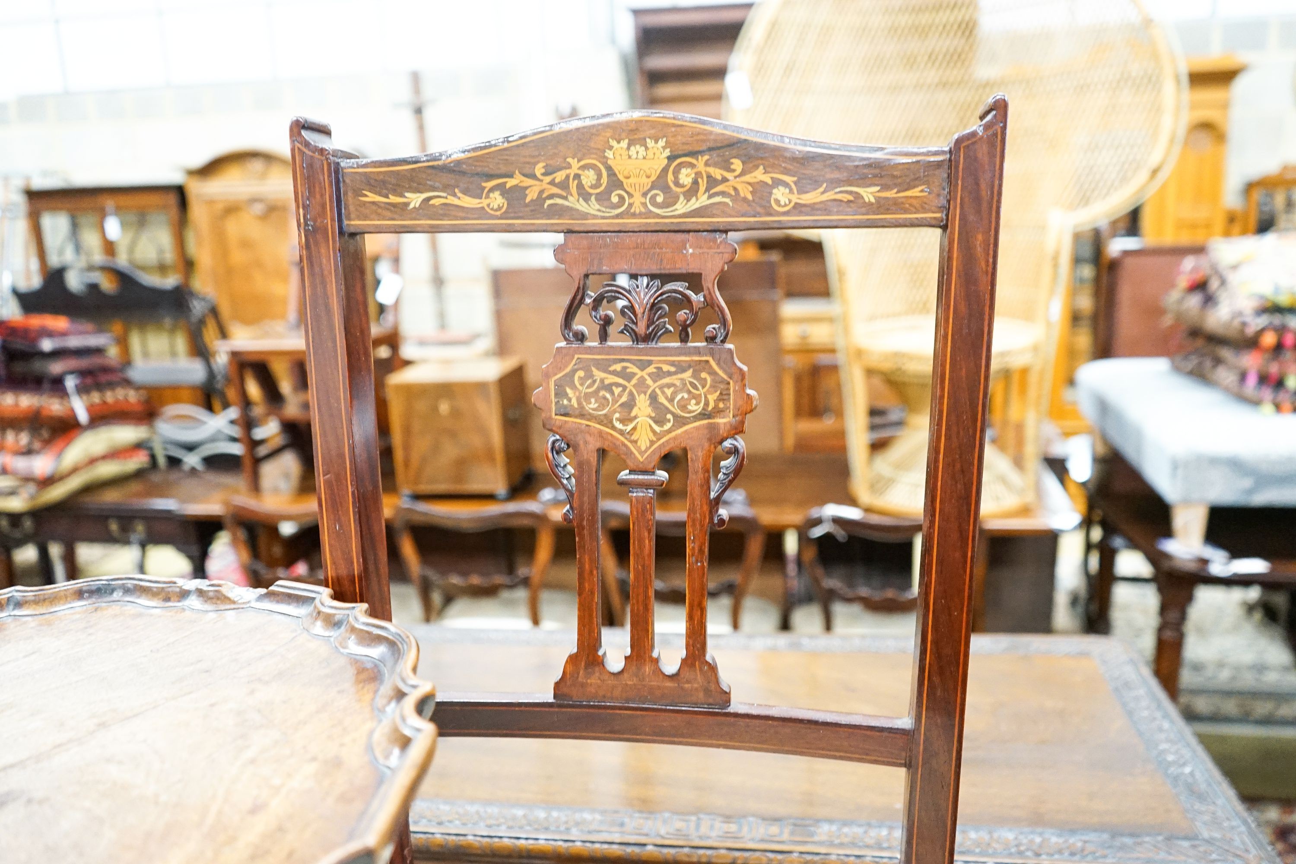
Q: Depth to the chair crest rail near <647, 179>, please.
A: 70.8 centimetres, roughly.
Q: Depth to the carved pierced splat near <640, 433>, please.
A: 74.5 centimetres, roughly.
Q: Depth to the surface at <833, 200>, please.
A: 69.3 centimetres, roughly.
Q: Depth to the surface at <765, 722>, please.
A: 75.9 centimetres, roughly.
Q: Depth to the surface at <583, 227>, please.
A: 71.8 centimetres, roughly.
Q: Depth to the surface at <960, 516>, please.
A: 71.8 centimetres, roughly.
